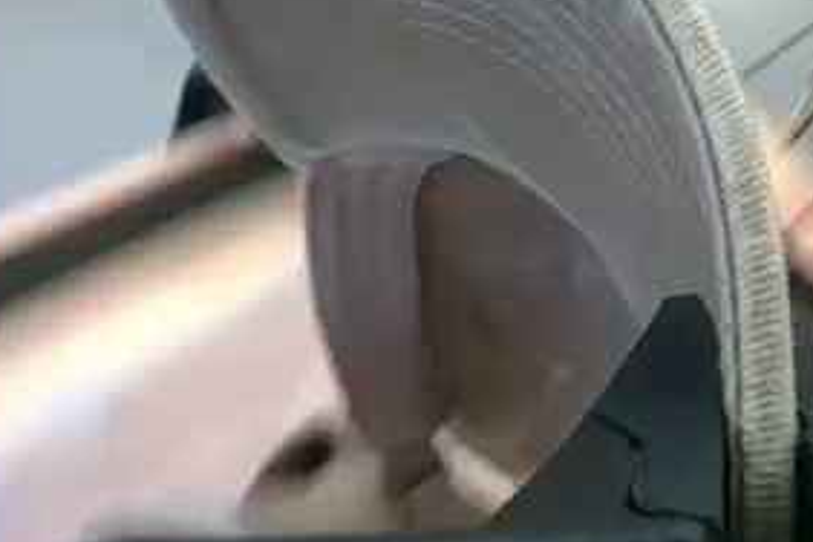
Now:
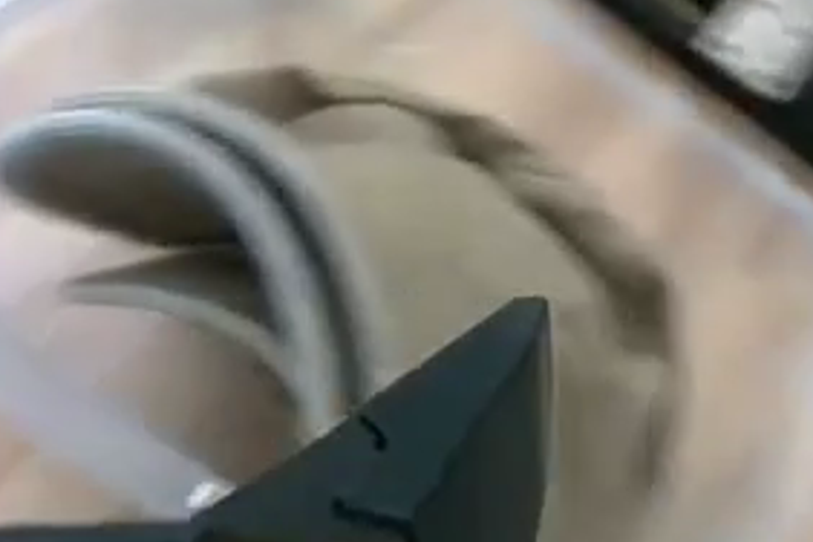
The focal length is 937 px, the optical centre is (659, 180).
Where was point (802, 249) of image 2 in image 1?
out of view
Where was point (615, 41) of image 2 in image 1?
hidden
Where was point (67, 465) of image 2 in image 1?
out of view
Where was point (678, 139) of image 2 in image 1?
hidden
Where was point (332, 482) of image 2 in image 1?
on the gripper
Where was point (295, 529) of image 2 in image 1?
on the gripper
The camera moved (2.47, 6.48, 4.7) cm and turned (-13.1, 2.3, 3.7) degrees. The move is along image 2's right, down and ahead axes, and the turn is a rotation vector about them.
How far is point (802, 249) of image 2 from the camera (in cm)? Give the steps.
Same point in image 1: out of view, so can't triangulate
Depth by eye ≈ 55.0 cm
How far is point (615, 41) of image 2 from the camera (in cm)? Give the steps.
Same point in image 1: hidden, so can't triangulate
Depth by eye ≈ 57.1 cm
